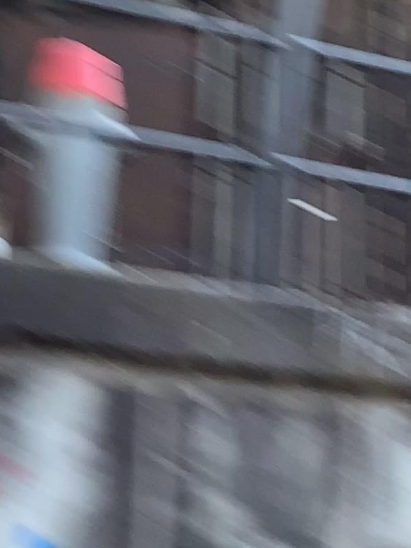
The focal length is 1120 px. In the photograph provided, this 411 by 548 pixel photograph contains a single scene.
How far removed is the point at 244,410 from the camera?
2456 millimetres

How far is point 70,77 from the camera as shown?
340 cm

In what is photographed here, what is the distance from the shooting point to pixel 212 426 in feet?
7.95

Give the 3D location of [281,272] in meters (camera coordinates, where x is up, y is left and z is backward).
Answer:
(0.00, -0.18, -2.69)

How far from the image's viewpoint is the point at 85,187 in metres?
3.38

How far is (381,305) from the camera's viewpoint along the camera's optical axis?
8.67ft

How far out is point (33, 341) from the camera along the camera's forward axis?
228 cm

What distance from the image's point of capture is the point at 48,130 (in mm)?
3250

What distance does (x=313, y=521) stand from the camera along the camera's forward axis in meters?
2.50

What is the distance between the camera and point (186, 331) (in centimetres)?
236
